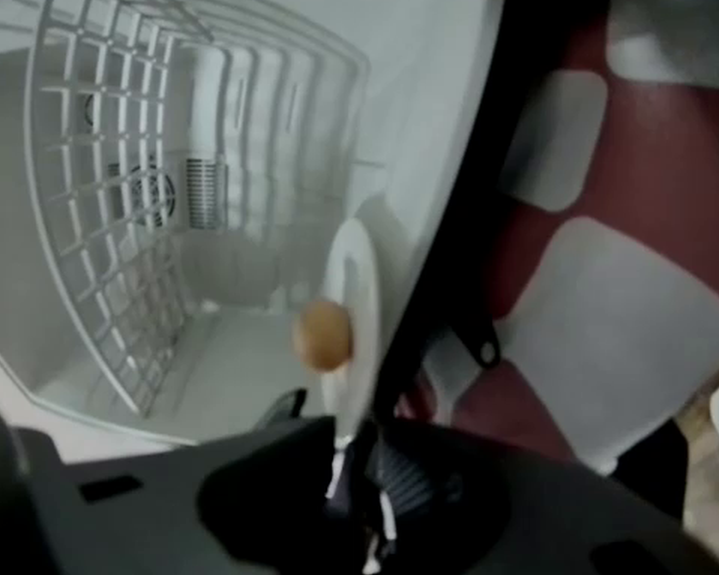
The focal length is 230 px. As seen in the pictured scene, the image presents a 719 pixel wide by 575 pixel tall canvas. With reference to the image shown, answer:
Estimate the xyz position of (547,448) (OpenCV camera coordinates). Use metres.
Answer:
(0.082, 0.067, 0.067)

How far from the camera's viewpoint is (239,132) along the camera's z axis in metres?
0.214

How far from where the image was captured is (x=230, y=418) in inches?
7.33

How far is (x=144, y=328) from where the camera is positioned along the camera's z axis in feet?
0.570

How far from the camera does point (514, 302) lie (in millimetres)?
99

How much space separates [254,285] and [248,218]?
9.7cm

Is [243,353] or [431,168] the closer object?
[431,168]

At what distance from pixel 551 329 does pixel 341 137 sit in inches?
10.47

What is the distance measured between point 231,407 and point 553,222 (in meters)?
0.289

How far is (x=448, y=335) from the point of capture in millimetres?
148

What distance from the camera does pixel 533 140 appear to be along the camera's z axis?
3.43 inches

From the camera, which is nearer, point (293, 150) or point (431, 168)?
point (431, 168)

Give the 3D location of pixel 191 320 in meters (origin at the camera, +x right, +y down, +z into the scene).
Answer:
(-0.242, 0.044, 0.278)

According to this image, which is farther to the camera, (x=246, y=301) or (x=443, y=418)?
(x=246, y=301)

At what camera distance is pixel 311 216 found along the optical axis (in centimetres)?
27.9

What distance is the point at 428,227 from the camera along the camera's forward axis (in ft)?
0.315

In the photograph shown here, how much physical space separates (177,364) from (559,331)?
0.338 metres

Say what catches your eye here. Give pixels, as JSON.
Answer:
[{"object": "wire shelf", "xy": [110, 200]}]
